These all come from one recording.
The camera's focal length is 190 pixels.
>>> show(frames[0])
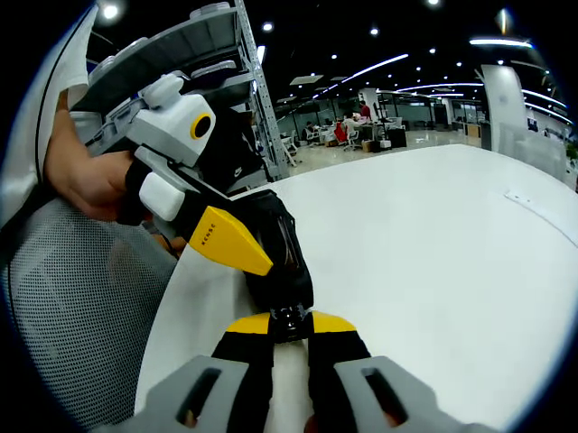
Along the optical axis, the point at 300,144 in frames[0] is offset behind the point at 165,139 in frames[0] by 5.65 m.
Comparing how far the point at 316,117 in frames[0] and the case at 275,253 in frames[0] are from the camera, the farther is the point at 316,117 in frames[0].
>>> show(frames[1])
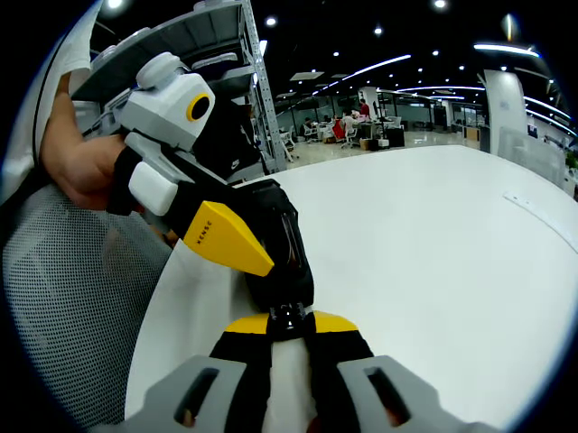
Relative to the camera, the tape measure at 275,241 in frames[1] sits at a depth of 0.12 m.
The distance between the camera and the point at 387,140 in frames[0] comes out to 3.91 m.
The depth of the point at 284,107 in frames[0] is 5.45 m.
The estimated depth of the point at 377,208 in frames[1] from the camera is 0.24 m.
